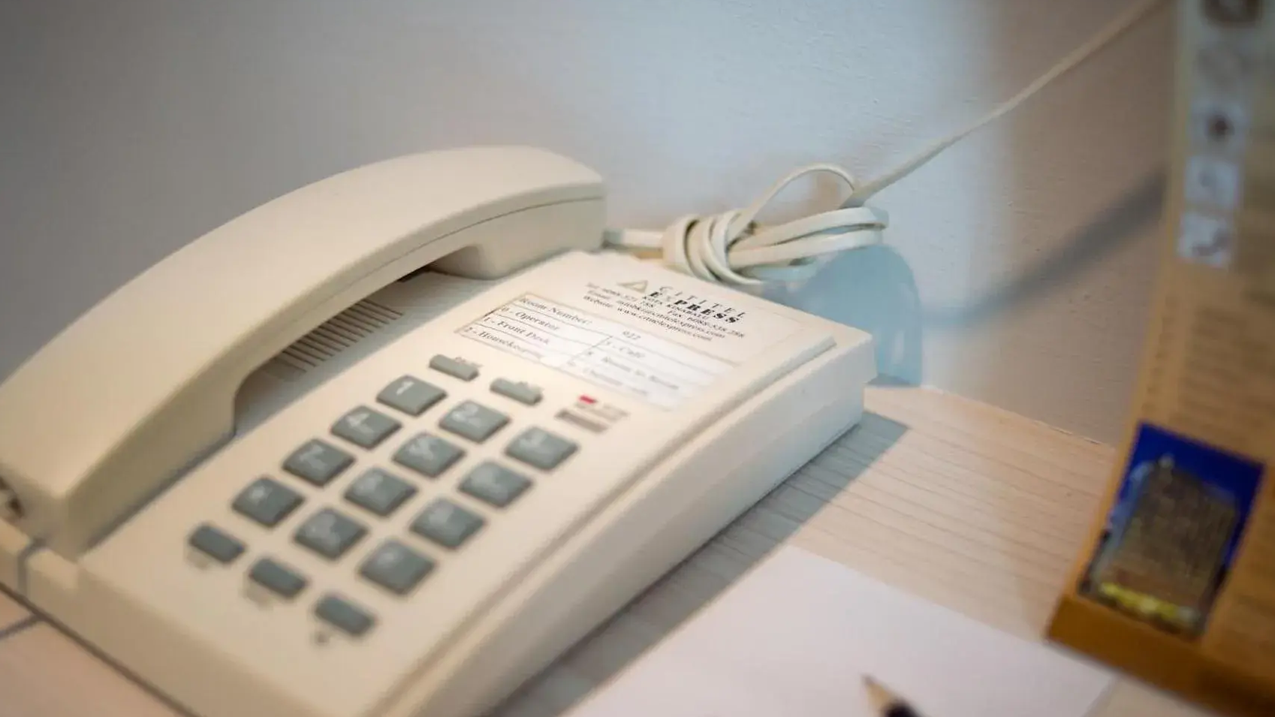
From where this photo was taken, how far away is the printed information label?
45.9 cm.
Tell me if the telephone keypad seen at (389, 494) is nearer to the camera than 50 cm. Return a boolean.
True
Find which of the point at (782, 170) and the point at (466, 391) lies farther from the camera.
The point at (782, 170).
